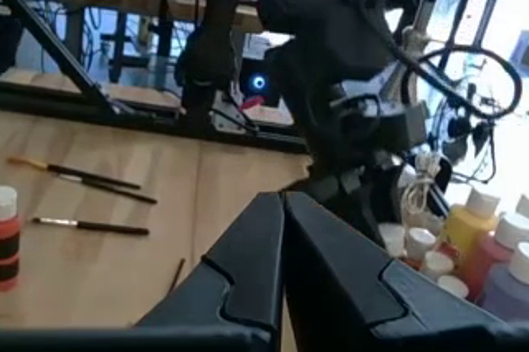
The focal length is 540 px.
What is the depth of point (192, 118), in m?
0.871
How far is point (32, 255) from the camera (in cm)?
55.4
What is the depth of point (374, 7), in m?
0.436
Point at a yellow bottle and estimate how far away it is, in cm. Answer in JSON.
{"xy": [471, 217], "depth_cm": 50.4}
